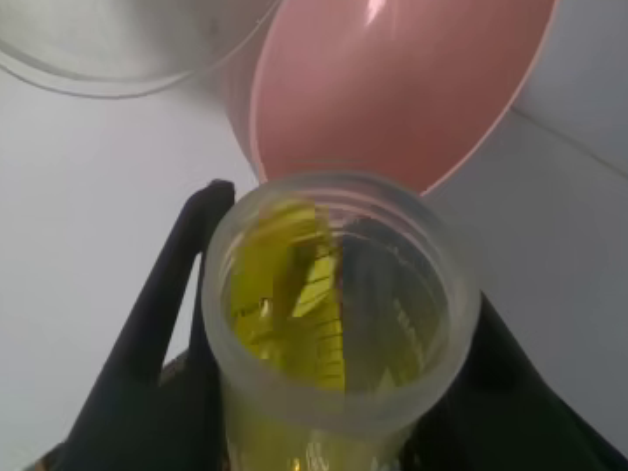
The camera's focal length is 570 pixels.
Comparing the spot at pixel column 128, row 377 with the spot at pixel column 79, row 156, the object at greater depth is the spot at pixel column 79, row 156.
Comparing the spot at pixel column 21, row 235 with the spot at pixel column 518, row 307, the object at greater depth is the spot at pixel column 518, row 307.
Comparing the spot at pixel column 226, row 154 with the spot at pixel column 25, row 191, the object at greater depth is the spot at pixel column 226, row 154.
From where the picture was taken, the spot at pixel column 373, row 91 is about two hundred ninety-one millimetres away.
